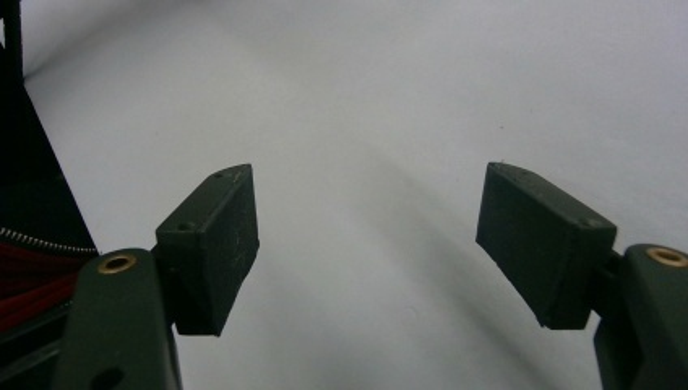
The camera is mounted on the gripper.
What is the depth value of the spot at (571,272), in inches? 2.8 in
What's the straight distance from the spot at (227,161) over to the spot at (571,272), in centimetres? 17.4 cm
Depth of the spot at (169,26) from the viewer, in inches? 11.3 in
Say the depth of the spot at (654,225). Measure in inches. 4.7 in
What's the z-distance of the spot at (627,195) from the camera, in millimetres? 127 mm
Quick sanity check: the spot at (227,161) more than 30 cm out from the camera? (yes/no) no
